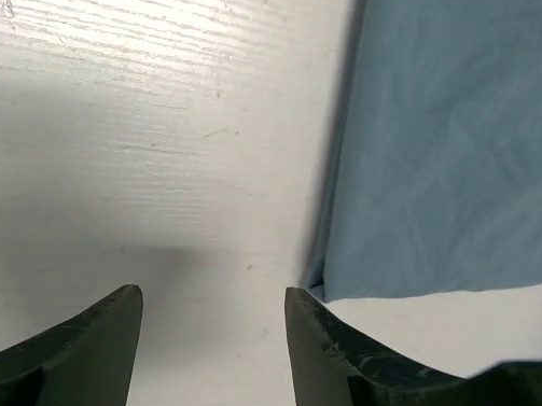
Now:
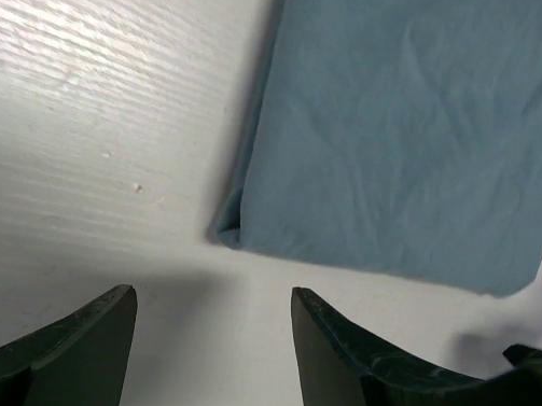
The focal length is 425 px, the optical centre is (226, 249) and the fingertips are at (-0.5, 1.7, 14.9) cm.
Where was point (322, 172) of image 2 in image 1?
[386, 236]
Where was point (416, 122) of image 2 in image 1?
[466, 176]
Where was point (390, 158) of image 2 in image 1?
[444, 211]
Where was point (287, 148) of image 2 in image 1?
[356, 226]
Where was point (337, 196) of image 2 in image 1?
[399, 250]
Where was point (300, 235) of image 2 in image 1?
[370, 285]
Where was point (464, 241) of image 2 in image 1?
[520, 257]
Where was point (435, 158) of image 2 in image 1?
[486, 200]
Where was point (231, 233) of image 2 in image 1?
[318, 289]
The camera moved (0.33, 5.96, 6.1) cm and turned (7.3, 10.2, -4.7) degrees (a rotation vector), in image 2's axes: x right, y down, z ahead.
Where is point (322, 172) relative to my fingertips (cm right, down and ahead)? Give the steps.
In image 1: (386, 236)
Lens distortion: small
Corrected for the turn = (386, 236) rotated by (-7.3, -10.2, 4.7) degrees = (303, 299)
Disparity in y = 299 − 172 = 127 px
Pixels from centre = 299 − 249 = 50 px
Depth = (focal length × move down − pixels from centre × move ahead) ÷ disparity = (425 × 5.96 − 50 × 6.1) ÷ 127 = (2533 − 305) ÷ 127 = 2228 ÷ 127 = 17.5 cm
Right of the camera = (x − centre x) × depth ÷ focal length = (322 − 226) × 17.5 ÷ 425 = 4.0 cm
Down from the camera = (y − centre y) × depth ÷ focal length = (172 − 249) × 17.5 ÷ 425 = -3.2 cm
From the fingertips = (right, down, depth) − fingertips = (4.0, -3.2, 17.5) − (-0.5, 1.7, 14.9) = (4.5, -4.9, 2.6) cm
Between the fingers? no
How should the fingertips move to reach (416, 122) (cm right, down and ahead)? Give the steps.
In image 1: (466, 176)
Lens distortion: small
Corrected for the turn = (466, 176) rotated by (-7.3, -10.2, 4.7) degrees = (375, 250)
Disparity in y = 250 − 122 = 128 px
Pixels from centre = 250 − 249 = 1 px
Depth = (focal length × move down − pixels from centre × move ahead) ÷ disparity = (425 × 5.96 − 1 × 6.1) ÷ 128 = (2533 − 6.1) ÷ 128 = 2526.9 ÷ 128 = 19.7 cm
Right of the camera = (x − centre x) × depth ÷ focal length = (416 − 226) × 19.7 ÷ 425 = 8.8 cm
Down from the camera = (y − centre y) × depth ÷ focal length = (122 − 249) × 19.7 ÷ 425 = -5.9 cm
From the fingertips = (right, down, depth) − fingertips = (8.8, -5.9, 19.7) − (-0.5, 1.7, 14.9) = (9.3, -7.6, 4.8) cm
Between the fingers? no
